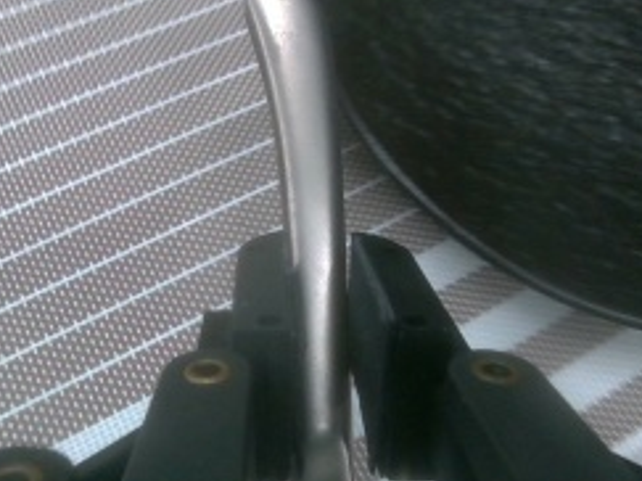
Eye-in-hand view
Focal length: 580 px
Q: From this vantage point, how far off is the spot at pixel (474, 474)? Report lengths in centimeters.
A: 6.6 centimeters
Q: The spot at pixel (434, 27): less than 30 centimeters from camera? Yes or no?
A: yes
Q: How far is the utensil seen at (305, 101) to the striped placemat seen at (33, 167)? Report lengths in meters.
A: 0.094 meters
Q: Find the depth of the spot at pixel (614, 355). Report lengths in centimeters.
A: 16.3 centimeters
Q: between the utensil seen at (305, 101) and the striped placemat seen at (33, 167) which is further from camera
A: the striped placemat
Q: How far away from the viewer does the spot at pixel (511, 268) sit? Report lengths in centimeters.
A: 14.3 centimeters
